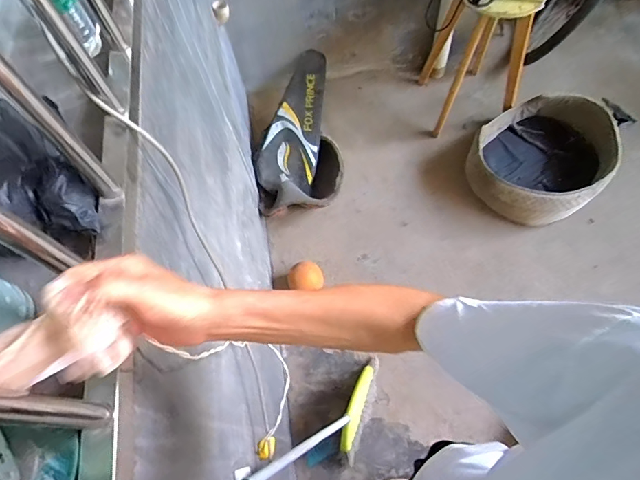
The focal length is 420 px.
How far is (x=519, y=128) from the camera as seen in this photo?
145.8 cm

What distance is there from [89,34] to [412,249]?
3.970 ft

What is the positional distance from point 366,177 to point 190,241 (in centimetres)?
106.7

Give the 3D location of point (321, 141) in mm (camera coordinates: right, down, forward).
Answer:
(8, -385, 1640)

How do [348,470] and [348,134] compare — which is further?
[348,134]

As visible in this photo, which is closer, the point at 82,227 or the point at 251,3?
the point at 82,227

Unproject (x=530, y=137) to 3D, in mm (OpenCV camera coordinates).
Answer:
(741, -359, 1454)

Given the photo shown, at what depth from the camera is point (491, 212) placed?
1449mm

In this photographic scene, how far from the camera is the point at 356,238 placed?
63.12 inches

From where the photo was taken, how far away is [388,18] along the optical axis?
1.675 m

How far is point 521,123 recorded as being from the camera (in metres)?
1.455

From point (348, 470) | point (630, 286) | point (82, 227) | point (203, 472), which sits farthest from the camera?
point (630, 286)

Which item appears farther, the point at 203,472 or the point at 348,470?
the point at 348,470

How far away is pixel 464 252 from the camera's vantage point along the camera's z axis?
4.890ft

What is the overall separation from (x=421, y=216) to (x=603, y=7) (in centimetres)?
141.8

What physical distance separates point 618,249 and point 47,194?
1629 millimetres

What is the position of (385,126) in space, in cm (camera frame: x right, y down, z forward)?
(28.2, -48.5, 179.1)

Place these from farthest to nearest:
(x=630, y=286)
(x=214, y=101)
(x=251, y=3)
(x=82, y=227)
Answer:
1. (x=251, y=3)
2. (x=630, y=286)
3. (x=214, y=101)
4. (x=82, y=227)

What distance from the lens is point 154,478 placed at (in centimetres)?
42.0

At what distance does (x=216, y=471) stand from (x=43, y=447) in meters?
0.285

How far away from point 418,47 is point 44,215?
5.535 feet

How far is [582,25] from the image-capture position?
1964mm

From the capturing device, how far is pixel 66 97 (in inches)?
23.71
